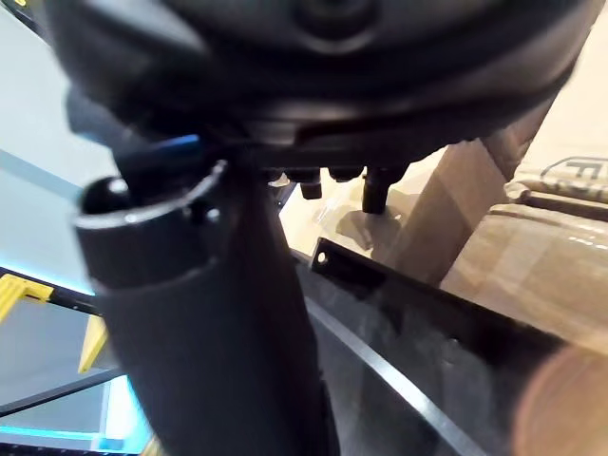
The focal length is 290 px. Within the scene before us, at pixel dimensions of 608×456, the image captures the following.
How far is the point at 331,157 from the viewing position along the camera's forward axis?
71 millimetres

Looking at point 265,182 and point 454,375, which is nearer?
point 265,182

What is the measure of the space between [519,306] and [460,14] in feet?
0.374

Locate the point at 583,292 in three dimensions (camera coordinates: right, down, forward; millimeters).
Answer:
(99, 21, 103)

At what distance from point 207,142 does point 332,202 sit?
0.154 m

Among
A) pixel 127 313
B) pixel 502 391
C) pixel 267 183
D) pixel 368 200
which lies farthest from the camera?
pixel 368 200

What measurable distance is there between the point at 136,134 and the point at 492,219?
0.501 feet

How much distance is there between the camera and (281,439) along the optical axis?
61 millimetres

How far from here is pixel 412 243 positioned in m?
0.153

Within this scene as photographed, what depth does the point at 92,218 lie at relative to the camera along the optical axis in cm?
4.3

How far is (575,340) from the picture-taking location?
3.84 inches

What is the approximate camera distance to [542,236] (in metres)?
0.122

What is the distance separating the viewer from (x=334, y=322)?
151 millimetres

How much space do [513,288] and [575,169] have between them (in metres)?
0.064

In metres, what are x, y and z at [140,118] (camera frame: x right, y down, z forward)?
(-0.033, -0.023, 0.056)

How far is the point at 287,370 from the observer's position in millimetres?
60

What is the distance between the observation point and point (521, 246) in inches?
5.00

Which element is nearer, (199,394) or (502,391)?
(199,394)

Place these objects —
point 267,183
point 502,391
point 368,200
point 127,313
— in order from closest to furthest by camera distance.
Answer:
point 127,313, point 267,183, point 502,391, point 368,200

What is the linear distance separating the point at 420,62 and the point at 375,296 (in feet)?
0.355

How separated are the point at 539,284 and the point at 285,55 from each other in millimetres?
127

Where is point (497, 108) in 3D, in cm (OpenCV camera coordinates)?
(4.0, -2.7, 6.1)

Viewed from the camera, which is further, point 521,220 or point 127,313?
point 521,220
